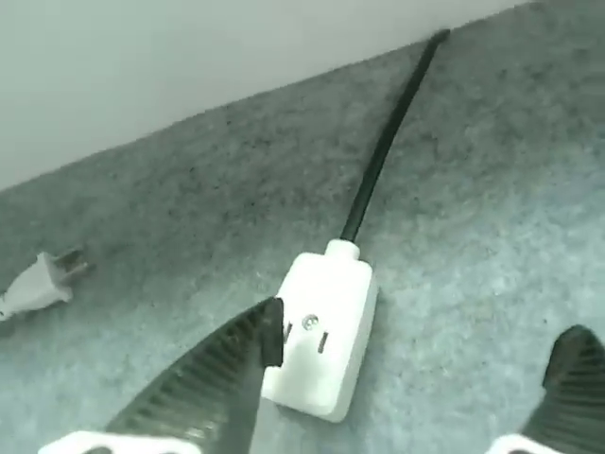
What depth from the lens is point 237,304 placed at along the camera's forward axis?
0.162m

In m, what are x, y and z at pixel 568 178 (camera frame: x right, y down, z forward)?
(0.090, -0.017, 0.150)

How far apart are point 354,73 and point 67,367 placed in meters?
0.178

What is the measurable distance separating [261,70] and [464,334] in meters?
0.156

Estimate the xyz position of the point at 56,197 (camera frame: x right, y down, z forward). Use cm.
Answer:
(-13.3, -1.6, 22.1)

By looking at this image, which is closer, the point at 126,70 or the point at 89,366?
the point at 89,366

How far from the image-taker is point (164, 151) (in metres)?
0.213

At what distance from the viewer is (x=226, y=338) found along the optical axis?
102 mm

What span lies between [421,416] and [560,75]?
14.3 cm

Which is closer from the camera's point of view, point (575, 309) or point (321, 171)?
point (575, 309)

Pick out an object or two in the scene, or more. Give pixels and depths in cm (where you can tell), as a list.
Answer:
- black cord (387, 142)
- loose white two-prong plug (37, 279): 18.3 cm
- white outlet socket block (321, 344): 12.7 cm

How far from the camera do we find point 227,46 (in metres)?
0.202

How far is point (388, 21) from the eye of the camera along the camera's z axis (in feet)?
0.672

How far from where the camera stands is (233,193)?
0.616 ft

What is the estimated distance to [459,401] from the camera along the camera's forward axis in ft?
0.411

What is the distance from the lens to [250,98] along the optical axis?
214 millimetres

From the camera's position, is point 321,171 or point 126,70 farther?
point 126,70

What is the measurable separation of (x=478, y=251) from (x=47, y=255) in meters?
0.183
